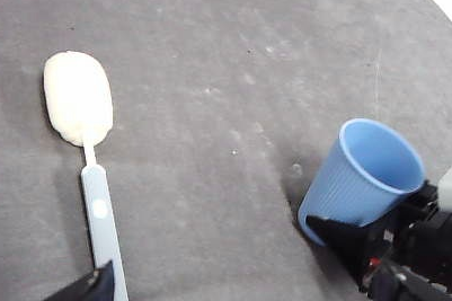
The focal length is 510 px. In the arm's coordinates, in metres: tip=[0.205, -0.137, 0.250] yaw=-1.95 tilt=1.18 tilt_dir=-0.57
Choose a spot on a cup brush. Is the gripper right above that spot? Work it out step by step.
Cup brush: pixel (97, 230)
Spot straight below the gripper: below the image
Gap right in the image ≈ -0.021 m
Gap up in the image ≈ 0.170 m
Image right, in the arm's axes = (cos(yaw), sin(yaw)) = (cos(-1.95), sin(-1.95)) = (-0.370, -0.929)
Image up, in the arm's axes = (-sin(yaw), cos(yaw)) = (0.929, -0.370)
Move = gap right * image right + gap up * image up = -0.021 * (-0.370, -0.929) + 0.170 * (0.929, -0.370) = (0.166, -0.043) m
Goal = tip + move = (0.205, -0.137) + (0.166, -0.043) = (0.371, -0.180) m
Distance to move = sqrt(0.166^2 + (-0.043)^2) = 0.171 m
Lined up (within 0.02 m)? 0.171 >= 0.02, so no
